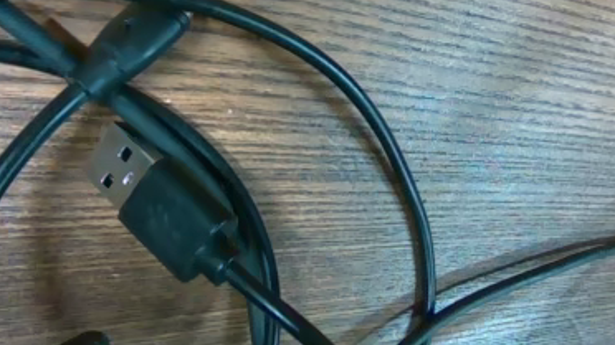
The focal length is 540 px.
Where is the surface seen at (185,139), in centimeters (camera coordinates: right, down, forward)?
(-2.3, -0.6, 10.8)

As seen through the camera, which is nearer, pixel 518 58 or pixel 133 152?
pixel 133 152

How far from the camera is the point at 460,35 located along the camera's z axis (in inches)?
5.08

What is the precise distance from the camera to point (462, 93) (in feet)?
0.438

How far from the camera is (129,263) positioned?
115 mm

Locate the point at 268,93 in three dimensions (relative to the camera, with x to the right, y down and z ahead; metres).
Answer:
(-0.008, -0.017, 0.116)

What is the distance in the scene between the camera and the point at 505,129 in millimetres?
142

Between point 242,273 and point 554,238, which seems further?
point 554,238

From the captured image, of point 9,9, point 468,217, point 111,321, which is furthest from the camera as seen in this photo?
point 468,217

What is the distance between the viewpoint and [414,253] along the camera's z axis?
0.465 ft

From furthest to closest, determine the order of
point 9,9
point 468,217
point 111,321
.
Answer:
point 468,217 → point 111,321 → point 9,9

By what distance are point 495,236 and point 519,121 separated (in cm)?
3.5

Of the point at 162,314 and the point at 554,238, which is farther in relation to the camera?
the point at 554,238

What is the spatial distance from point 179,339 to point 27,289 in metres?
0.032

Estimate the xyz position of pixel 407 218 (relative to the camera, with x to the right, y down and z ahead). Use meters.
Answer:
(0.026, 0.012, 0.138)

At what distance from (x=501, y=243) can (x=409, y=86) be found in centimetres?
5.9

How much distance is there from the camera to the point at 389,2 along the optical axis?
0.394ft

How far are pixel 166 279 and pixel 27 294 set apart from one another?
2.5 centimetres

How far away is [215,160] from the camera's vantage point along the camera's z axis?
111mm

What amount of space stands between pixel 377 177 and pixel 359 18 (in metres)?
0.038

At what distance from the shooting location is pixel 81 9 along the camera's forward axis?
0.100m

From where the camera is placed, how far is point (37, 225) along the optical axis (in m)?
0.107

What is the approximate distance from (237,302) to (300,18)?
0.065 metres
